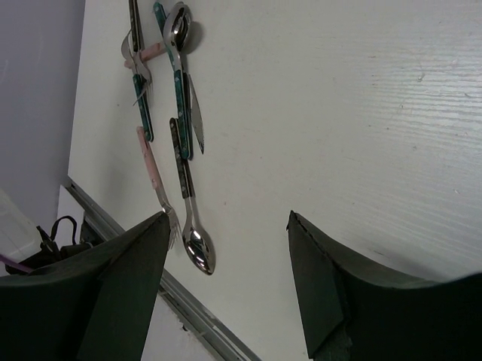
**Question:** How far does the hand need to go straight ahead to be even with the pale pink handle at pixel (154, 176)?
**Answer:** ~7.9 inches

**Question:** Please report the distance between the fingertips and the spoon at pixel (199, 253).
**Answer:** ~8.8 inches

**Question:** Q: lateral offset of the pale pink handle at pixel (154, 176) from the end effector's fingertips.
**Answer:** Left: 4.8 inches

